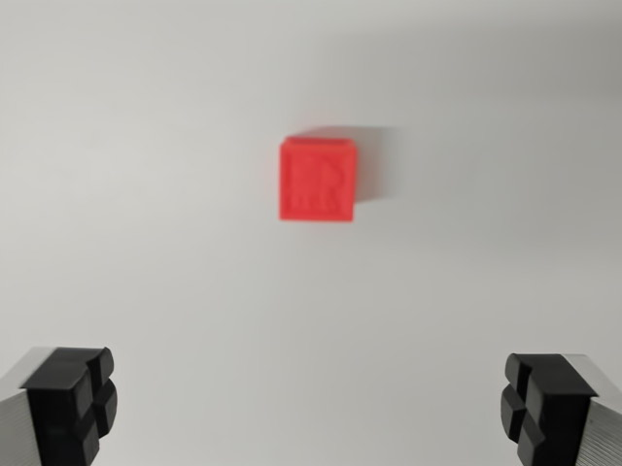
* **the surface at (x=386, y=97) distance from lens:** 0.380 meters.
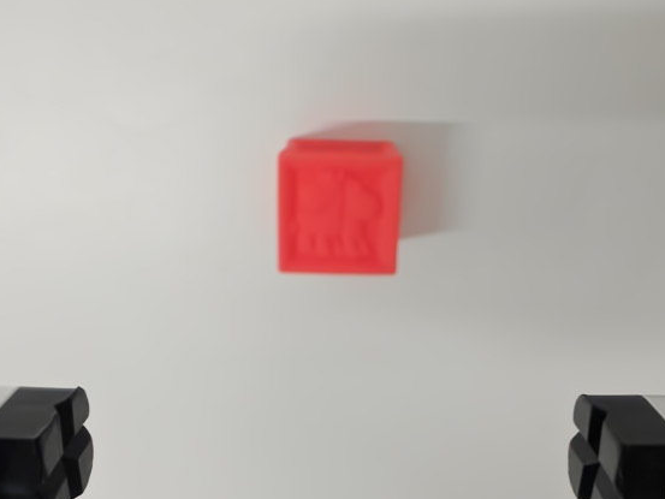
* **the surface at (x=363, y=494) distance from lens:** 0.368 meters.
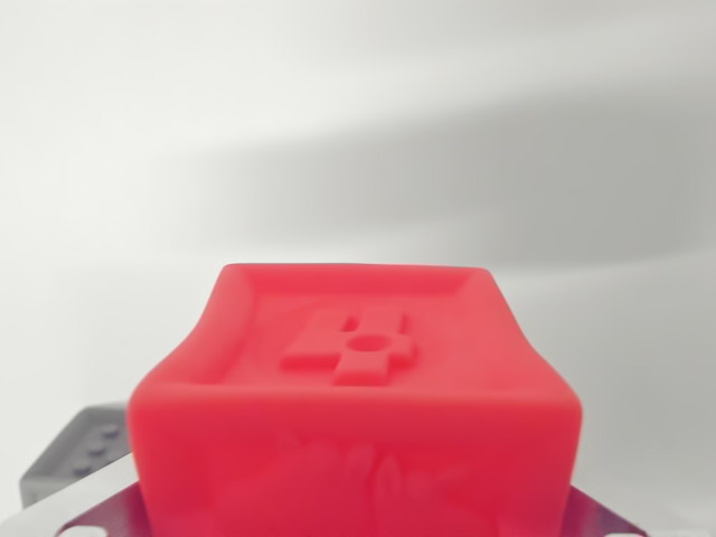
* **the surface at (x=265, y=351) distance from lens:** 0.082 meters.
